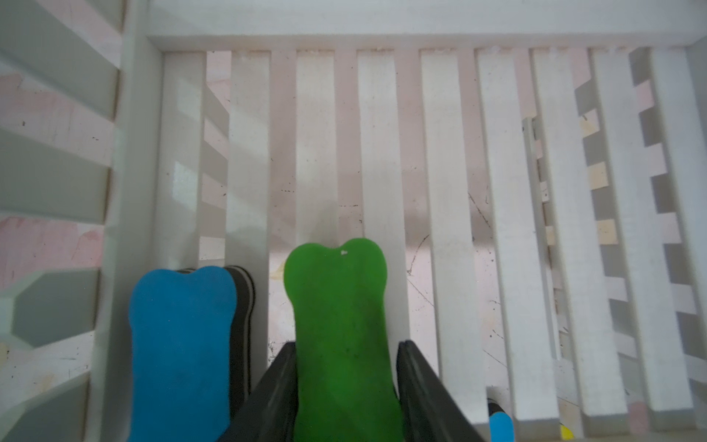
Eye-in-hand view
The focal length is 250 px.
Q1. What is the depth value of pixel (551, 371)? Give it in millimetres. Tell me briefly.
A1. About 107 mm.

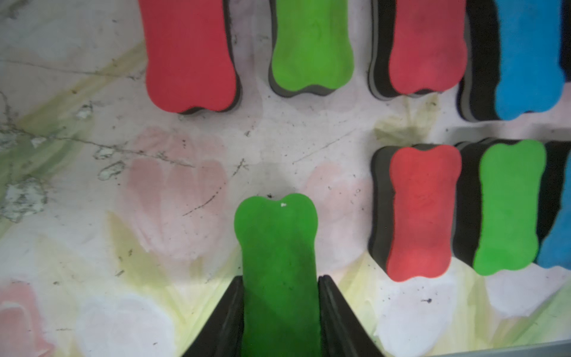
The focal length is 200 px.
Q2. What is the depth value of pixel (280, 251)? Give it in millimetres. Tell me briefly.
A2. About 88 mm.

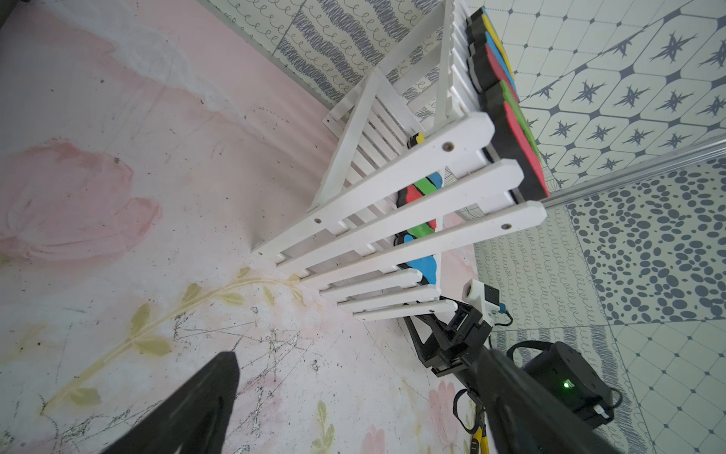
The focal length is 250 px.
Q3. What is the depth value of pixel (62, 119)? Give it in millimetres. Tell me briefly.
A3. About 241 mm.

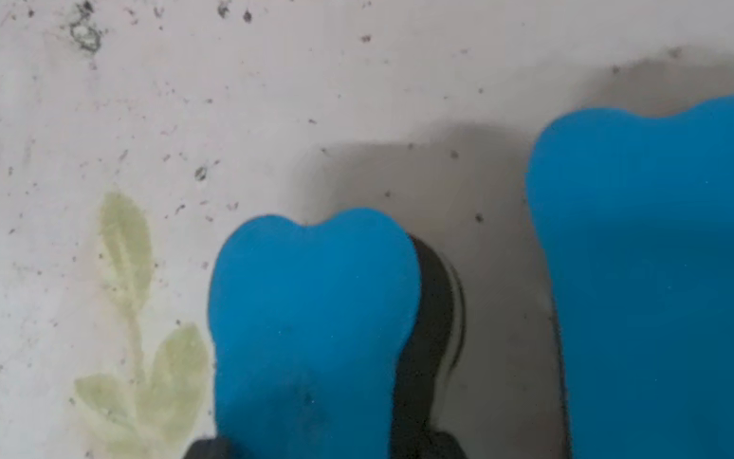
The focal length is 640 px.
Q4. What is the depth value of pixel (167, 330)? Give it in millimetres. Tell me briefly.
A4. About 141 mm.

